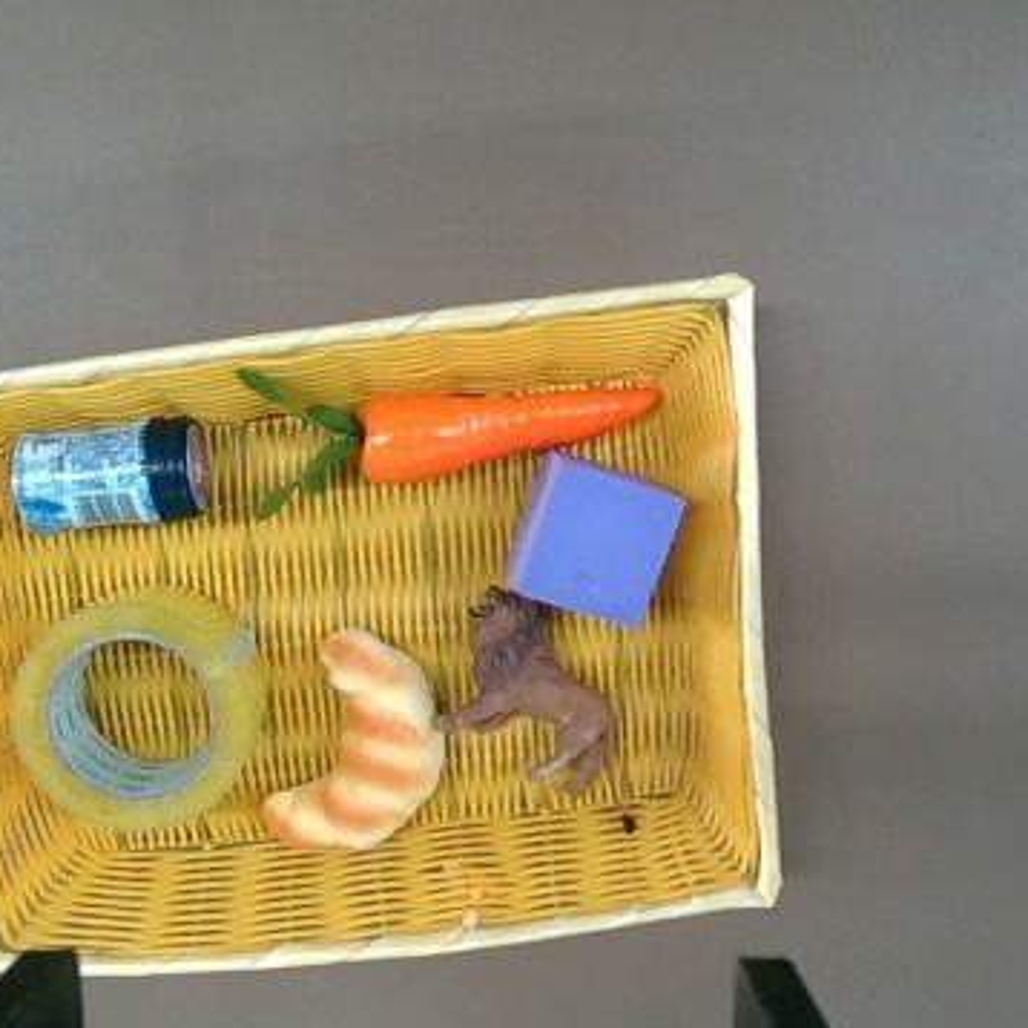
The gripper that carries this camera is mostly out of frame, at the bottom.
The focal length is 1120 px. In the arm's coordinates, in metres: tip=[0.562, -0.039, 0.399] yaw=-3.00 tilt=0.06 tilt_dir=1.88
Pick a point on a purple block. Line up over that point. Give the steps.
Purple block: at (595, 529)
Where the gripper would land: (453, 557)
Gap right in the image ≈ 0.064 m
Gap up in the image ≈ 0.021 m
Image right, in the arm's axes = (cos(yaw), sin(yaw)) = (cos(-3.00), sin(-3.00)) = (-0.990, -0.141)
Image up, in the arm's axes = (-sin(yaw), cos(yaw)) = (0.141, -0.990)
Move = gap right * image right + gap up * image up = 0.064 * (-0.990, -0.141) + 0.021 * (0.141, -0.990) = (-0.060, -0.030) m
New position = tip + move = (0.562, -0.039) + (-0.060, -0.030) = (0.502, -0.069) m
Length of the move = sqrt((-0.060)^2 + (-0.030)^2) = 0.067 m
Lined up to begin with (within 0.02 m)? 0.067 >= 0.02, so no
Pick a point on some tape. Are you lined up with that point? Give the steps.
Tape: at (99, 782)
Where the gripper would land: (453, 557)
Gap right in the image ≈ -0.170 m
Gap up in the image ≈ -0.099 m
Image right, in the arm's axes = (cos(yaw), sin(yaw)) = (cos(-3.00), sin(-3.00)) = (-0.990, -0.141)
Image up, in the arm's axes = (-sin(yaw), cos(yaw)) = (0.141, -0.990)
Move = gap right * image right + gap up * image up = -0.170 * (-0.990, -0.141) + (-0.099) * (0.141, -0.990) = (0.154, 0.122) m
New position = tip + move = (0.562, -0.039) + (0.154, 0.122) = (0.716, 0.083) m
Length of the move = sqrt(0.154^2 + 0.122^2) = 0.196 m
Lined up (within 0.02 m)? 0.196 >= 0.02, so no
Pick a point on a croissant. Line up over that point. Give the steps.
Croissant: at (391, 748)
Where the gripper would land: (453, 557)
Gap right in the image ≈ -0.031 m
Gap up in the image ≈ -0.087 m
Image right, in the arm's axes = (cos(yaw), sin(yaw)) = (cos(-3.00), sin(-3.00)) = (-0.990, -0.141)
Image up, in the arm's axes = (-sin(yaw), cos(yaw)) = (0.141, -0.990)
Move = gap right * image right + gap up * image up = -0.031 * (-0.990, -0.141) + (-0.087) * (0.141, -0.990) = (0.018, 0.091) m
New position = tip + move = (0.562, -0.039) + (0.018, 0.091) = (0.580, 0.052) m
Length of the move = sqrt(0.018^2 + 0.091^2) = 0.093 m
Lined up to begin with (within 0.02 m)? 0.093 >= 0.02, so no
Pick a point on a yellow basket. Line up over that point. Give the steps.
Yellow basket: at (506, 860)
Where the gripper would land: (453, 557)
Gap right in the image ≈ 0.024 m
Gap up in the image ≈ -0.149 m
Image right, in the arm's axes = (cos(yaw), sin(yaw)) = (cos(-3.00), sin(-3.00)) = (-0.990, -0.141)
Image up, in the arm's axes = (-sin(yaw), cos(yaw)) = (0.141, -0.990)
Move = gap right * image right + gap up * image up = 0.024 * (-0.990, -0.141) + (-0.149) * (0.141, -0.990) = (-0.045, 0.144) m
New position = tip + move = (0.562, -0.039) + (-0.045, 0.144) = (0.517, 0.105) m
Length of the move = sqrt((-0.045)^2 + 0.144^2) = 0.151 m
Lined up to begin with (within 0.02 m)? 0.151 >= 0.02, so no
